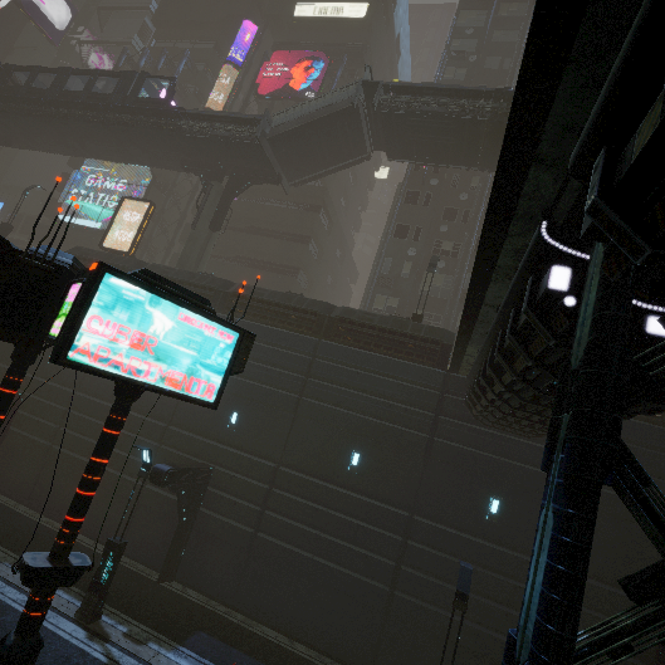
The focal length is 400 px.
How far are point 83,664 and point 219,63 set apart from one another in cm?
5261

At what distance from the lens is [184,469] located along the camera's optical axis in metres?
15.9

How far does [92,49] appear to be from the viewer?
55891 millimetres

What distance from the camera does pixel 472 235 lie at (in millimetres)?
29310

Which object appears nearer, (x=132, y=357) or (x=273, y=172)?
(x=132, y=357)

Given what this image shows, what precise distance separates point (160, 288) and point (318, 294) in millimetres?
32027

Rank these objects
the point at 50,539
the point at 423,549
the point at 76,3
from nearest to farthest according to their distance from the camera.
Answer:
1. the point at 423,549
2. the point at 50,539
3. the point at 76,3

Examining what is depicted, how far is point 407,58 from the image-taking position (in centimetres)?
5325

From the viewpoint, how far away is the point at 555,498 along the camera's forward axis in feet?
13.0

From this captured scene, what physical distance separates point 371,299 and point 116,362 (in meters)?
24.6

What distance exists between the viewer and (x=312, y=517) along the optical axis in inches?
651

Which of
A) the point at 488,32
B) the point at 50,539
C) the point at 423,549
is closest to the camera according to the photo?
the point at 423,549

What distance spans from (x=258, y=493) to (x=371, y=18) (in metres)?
43.4

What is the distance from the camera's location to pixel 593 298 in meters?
4.44

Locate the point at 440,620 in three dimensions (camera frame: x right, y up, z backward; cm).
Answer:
(398, -1060, -1448)

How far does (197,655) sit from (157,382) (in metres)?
11.7

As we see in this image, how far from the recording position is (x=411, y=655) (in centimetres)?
1452

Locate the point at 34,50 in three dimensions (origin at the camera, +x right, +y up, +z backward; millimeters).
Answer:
(-42385, 39993, -58521)

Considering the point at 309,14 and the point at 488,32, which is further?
the point at 309,14

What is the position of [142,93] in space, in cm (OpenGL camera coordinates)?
(-1888, 2372, -4079)

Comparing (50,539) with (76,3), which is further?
(76,3)

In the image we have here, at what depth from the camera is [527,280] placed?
668cm

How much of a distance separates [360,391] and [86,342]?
13.4 m
